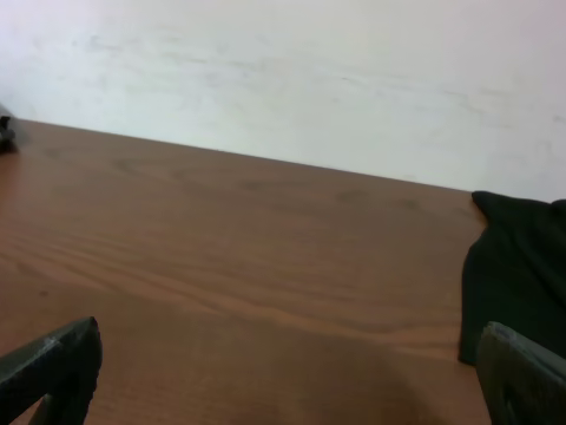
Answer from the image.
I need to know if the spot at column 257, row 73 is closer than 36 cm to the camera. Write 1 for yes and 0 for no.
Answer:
0
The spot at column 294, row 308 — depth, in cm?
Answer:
It's about 34 cm away.
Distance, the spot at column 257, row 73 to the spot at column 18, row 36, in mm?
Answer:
Estimated: 392 mm.
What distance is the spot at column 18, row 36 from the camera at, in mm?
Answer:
The depth is 604 mm.
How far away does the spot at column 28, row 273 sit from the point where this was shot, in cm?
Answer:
Close to 35 cm.
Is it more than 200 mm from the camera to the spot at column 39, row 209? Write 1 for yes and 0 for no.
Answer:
1
